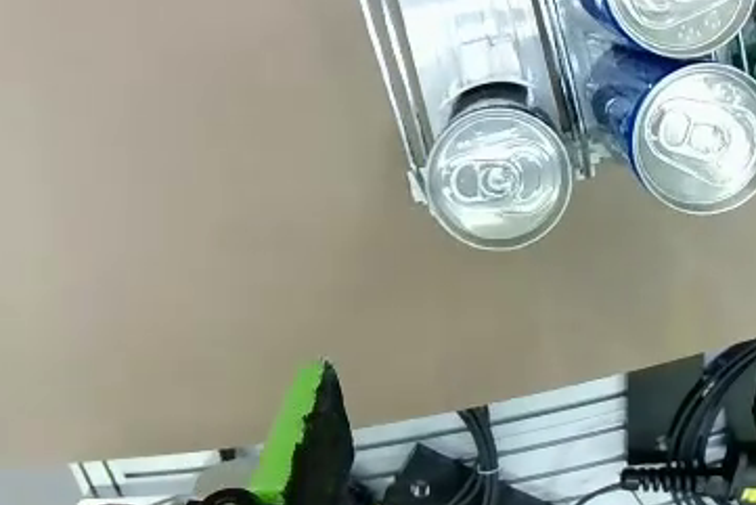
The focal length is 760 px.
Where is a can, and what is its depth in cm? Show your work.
Location: (692, 128)
Edge pixels: (667, 205), (690, 66)
Apparent span = √((690 − 667)² + (205 − 66)²) = 141 px
Actual span ≈ 4.7 cm
Distance from the camera = focal length × actual span ÷ apparent span = 760 × 4.7 ÷ 141 = 25.3 cm
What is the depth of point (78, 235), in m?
0.403
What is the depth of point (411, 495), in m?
0.579
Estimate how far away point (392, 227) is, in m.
0.401
